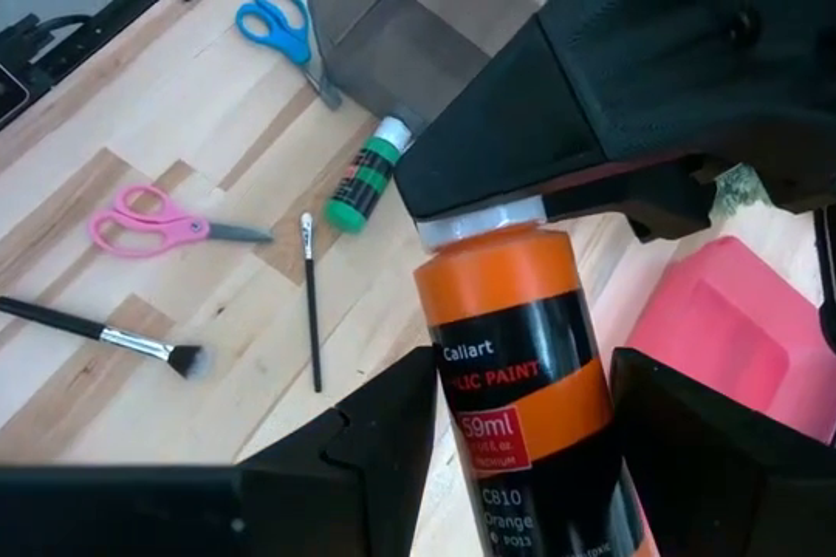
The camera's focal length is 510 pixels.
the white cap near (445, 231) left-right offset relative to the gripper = left: 1.7 cm
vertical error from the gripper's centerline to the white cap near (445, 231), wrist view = up: 3.2 cm
